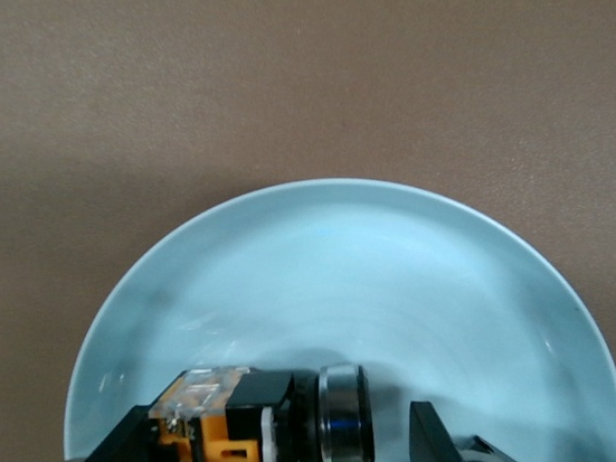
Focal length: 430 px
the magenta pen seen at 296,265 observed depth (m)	Magenta pen not visible.
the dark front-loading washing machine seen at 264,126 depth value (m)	No dark front-loading washing machine in view.
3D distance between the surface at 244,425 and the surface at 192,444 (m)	0.016
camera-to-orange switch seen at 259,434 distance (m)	0.120
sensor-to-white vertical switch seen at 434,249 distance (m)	White vertical switch not visible.
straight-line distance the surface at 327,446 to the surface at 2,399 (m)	0.130
